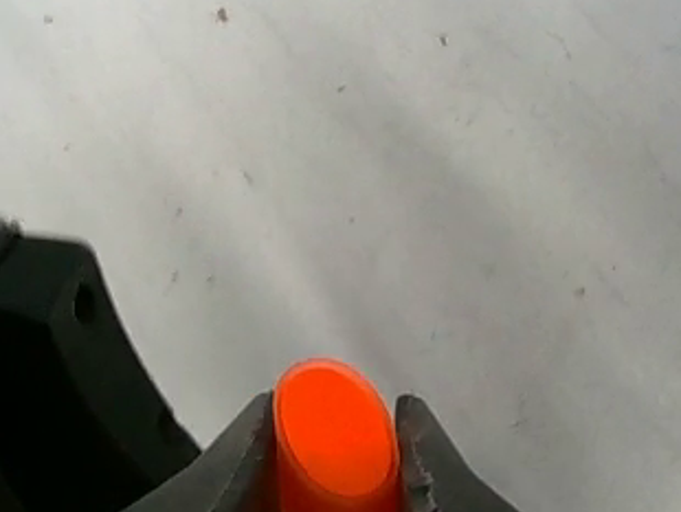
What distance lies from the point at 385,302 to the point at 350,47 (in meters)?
0.091

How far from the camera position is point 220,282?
1.124 feet

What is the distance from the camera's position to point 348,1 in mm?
310

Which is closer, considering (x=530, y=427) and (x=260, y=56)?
(x=530, y=427)

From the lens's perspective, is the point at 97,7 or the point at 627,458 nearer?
the point at 627,458

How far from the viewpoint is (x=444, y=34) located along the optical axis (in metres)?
0.284

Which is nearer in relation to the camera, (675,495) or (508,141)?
(675,495)

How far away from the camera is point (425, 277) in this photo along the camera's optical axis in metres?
0.283

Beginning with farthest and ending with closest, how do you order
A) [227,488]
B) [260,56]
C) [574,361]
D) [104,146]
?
[104,146] → [260,56] → [574,361] → [227,488]

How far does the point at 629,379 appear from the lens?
0.783 feet

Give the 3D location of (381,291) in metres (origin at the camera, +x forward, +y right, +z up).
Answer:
(0.294, 0.014, -0.012)

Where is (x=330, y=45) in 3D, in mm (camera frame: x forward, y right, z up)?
(314, -3, 75)

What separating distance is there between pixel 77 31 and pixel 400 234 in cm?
20.7

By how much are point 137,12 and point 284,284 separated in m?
0.147

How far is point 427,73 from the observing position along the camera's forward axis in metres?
0.288

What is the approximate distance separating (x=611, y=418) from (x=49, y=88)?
30.9 centimetres

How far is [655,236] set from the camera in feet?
0.777

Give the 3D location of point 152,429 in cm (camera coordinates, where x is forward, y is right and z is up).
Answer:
(16.1, -3.5, -3.3)

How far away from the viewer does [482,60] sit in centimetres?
27.5

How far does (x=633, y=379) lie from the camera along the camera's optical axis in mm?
238

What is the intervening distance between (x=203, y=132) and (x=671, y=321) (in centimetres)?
20.1

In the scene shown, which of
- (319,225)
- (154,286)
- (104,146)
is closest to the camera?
(319,225)
